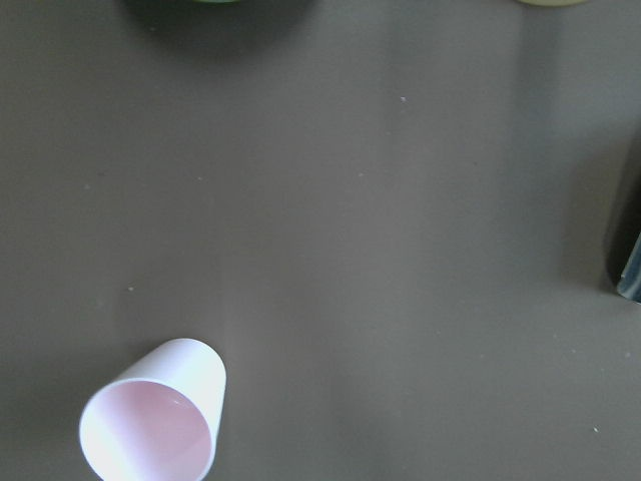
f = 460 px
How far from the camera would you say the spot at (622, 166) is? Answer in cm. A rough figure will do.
31 cm
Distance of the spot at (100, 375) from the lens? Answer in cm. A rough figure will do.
35 cm
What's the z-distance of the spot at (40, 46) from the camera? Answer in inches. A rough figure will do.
12 in
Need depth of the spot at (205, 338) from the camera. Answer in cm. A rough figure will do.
34 cm
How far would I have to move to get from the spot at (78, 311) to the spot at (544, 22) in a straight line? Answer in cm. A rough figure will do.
37 cm
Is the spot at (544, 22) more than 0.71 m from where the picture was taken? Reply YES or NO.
NO
